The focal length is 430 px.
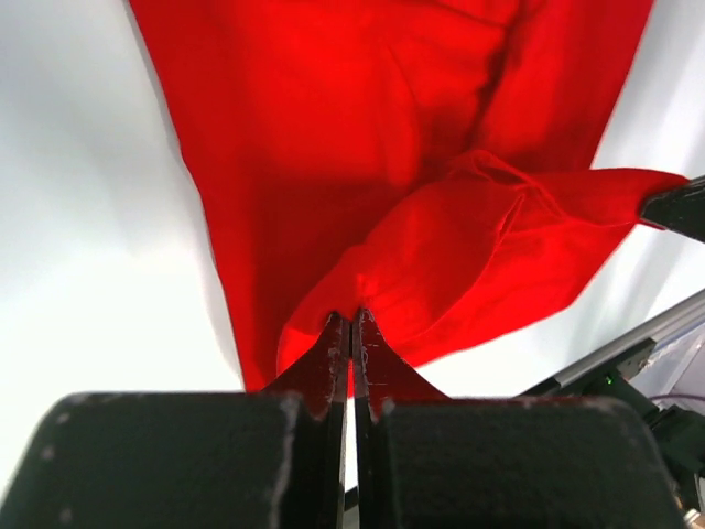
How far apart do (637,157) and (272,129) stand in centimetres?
27.8

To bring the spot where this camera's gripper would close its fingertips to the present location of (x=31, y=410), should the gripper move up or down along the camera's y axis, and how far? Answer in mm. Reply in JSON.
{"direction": "down", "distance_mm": 48}

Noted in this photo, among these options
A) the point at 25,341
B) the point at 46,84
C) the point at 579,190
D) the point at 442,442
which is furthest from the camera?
the point at 579,190

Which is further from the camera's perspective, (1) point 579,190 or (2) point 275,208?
(1) point 579,190

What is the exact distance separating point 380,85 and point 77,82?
10.5 centimetres

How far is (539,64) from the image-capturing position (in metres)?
0.200

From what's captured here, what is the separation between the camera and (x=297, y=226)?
19.0 centimetres

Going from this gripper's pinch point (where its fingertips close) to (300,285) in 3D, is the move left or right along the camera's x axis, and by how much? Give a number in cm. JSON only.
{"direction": "left", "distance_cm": 2.4}

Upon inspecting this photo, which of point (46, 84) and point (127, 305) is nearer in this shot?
point (46, 84)

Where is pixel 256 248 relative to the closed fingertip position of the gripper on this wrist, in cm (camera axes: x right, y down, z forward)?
(-4.1, -2.3, 3.5)

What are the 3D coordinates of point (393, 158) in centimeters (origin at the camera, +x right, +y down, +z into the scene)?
(1.7, -4.5, 19.0)

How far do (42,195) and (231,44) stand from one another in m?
0.081

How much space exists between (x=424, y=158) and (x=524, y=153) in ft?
0.206

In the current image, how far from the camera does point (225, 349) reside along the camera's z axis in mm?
222

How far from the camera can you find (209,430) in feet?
0.105

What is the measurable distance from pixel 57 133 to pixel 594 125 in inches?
9.97

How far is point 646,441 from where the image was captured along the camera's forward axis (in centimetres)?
3.2

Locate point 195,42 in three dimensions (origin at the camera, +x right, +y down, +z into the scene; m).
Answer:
(-0.051, -0.070, 0.137)

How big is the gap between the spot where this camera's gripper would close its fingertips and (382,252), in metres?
0.036

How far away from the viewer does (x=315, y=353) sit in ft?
0.333

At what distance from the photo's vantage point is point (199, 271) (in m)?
0.189

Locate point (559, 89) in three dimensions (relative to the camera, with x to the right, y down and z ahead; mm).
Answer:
(102, -86, 215)

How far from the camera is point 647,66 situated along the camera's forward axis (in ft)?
0.851

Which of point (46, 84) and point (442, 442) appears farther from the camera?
point (46, 84)

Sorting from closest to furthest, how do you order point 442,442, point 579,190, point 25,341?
point 442,442
point 25,341
point 579,190

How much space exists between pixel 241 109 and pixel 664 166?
0.339 meters

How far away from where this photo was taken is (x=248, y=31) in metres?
0.141
